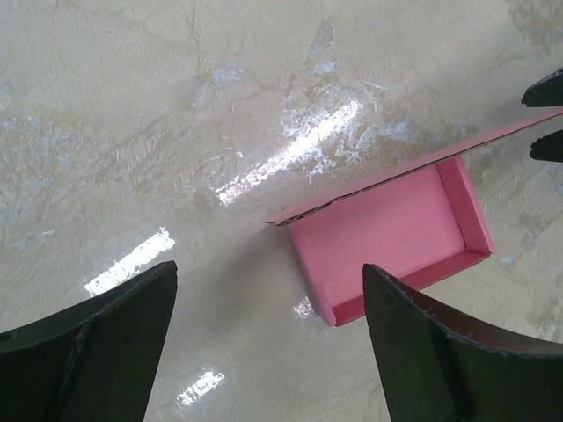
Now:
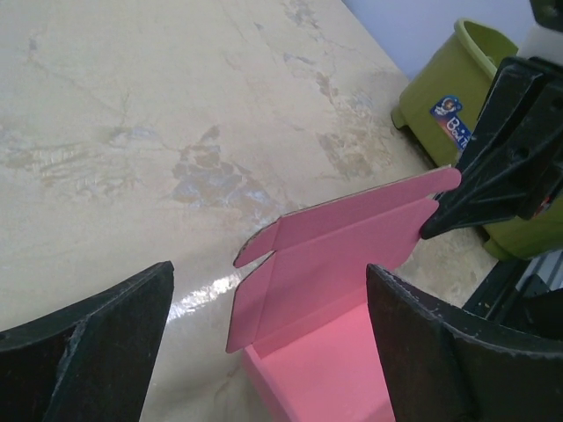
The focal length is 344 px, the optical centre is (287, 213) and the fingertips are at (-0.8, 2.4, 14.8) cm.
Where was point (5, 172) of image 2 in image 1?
[98, 191]
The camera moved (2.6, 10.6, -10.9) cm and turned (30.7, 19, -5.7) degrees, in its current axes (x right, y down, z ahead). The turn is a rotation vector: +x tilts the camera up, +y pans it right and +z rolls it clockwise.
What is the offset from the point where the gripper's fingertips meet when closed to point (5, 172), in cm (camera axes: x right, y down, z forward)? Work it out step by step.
Match in image 1: (98, 191)
Lens distortion: small
Without the rotation = (98, 191) rotated by (-30.7, -19, 5.7) degrees = (-141, 379)
Parallax in y = 379 - 172 = 207 px
Pixels from centre = 379 - 213 = 166 px
Depth = (focal length * move down - pixels from centre * move ahead) / parallax = (344 * 10.6 - 166 * (-10.9)) / 207 = (3646.4 - (-1809.4)) / 207 = 5455.8 / 207 = 26.4 cm
Right of the camera ≈ -21.9 cm
Down from the camera ≈ -3.2 cm
From the fingertips = (right, down, depth) - fingertips = (-21.9, -3.2, 26.4) - (-0.8, 2.4, 14.8) = (-21.1, -5.6, 11.6) cm
Between the fingers? no
